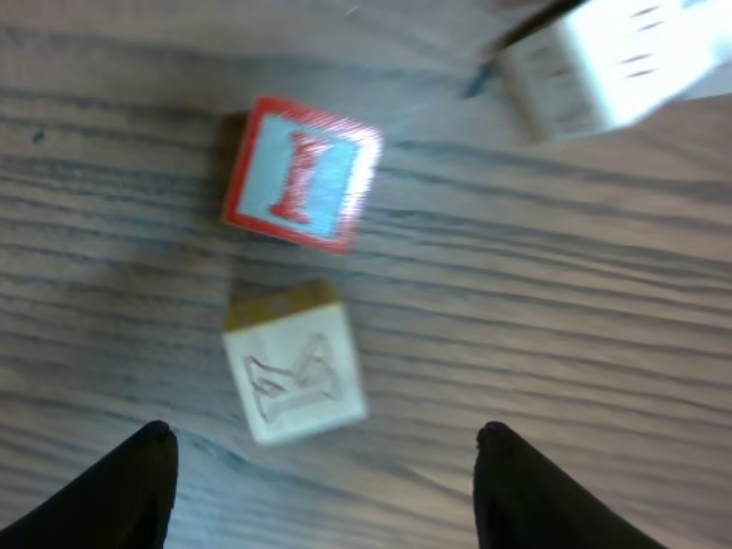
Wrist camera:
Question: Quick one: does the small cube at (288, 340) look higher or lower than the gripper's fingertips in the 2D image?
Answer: Higher.

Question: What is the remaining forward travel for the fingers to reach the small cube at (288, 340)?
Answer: 0.03 meters.

